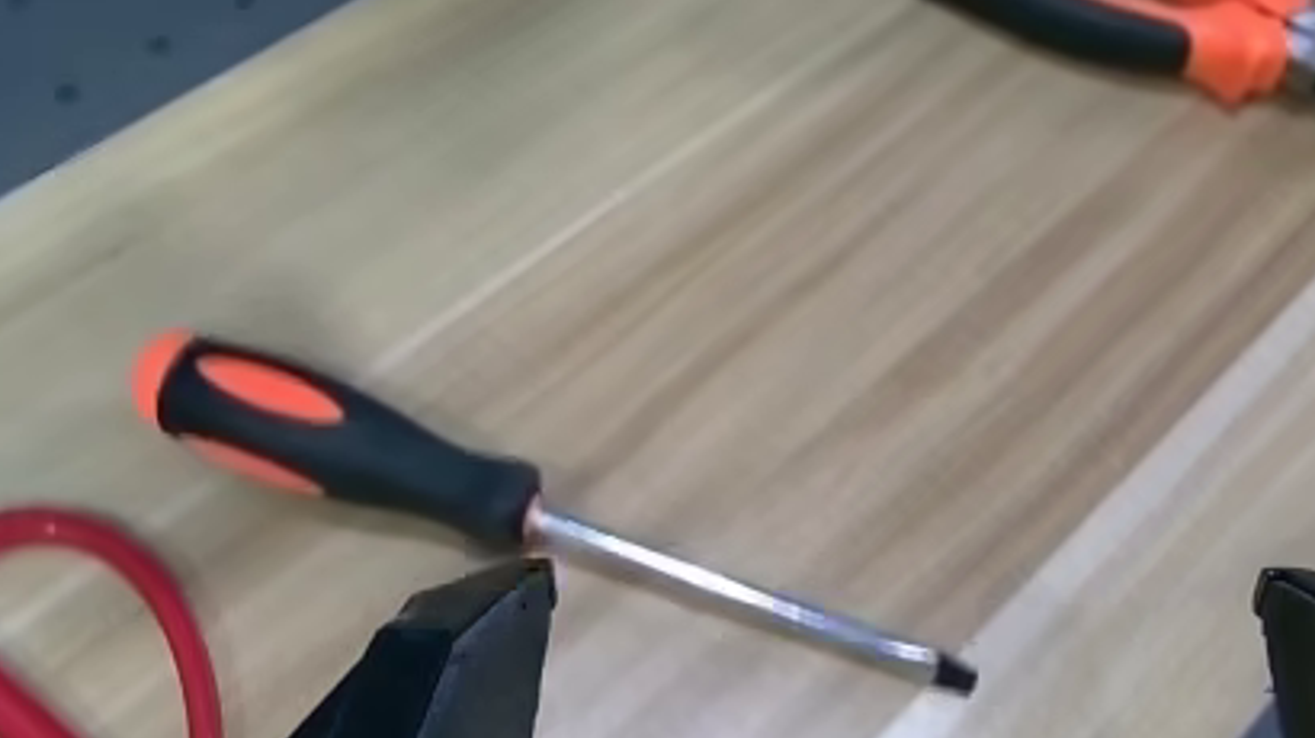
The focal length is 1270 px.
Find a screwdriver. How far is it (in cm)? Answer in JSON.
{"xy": [271, 418], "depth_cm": 24.9}
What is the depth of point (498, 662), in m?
0.111
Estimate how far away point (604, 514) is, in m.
0.267
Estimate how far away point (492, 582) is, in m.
0.117
